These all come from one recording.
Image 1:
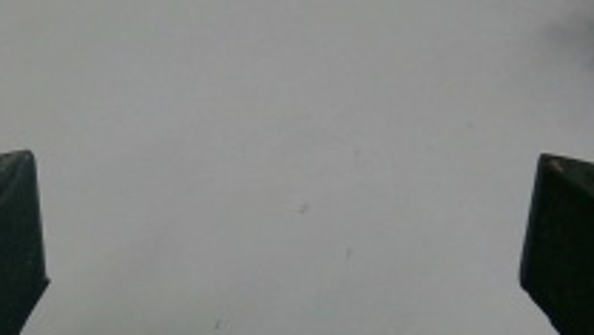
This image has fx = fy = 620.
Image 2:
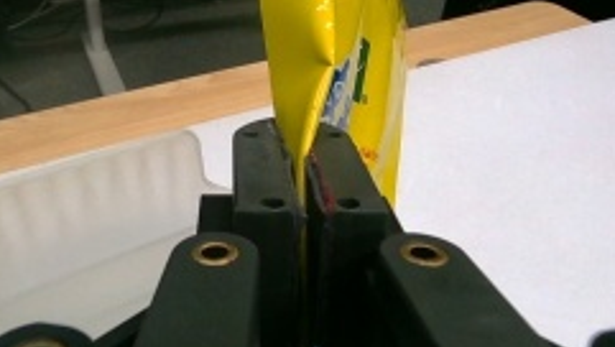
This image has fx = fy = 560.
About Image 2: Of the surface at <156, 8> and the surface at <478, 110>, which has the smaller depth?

surface at <478, 110>

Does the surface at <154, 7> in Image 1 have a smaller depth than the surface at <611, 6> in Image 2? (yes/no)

Yes

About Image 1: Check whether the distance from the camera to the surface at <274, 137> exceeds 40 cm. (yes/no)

No

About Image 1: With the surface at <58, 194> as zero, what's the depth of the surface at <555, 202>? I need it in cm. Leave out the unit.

-10.9

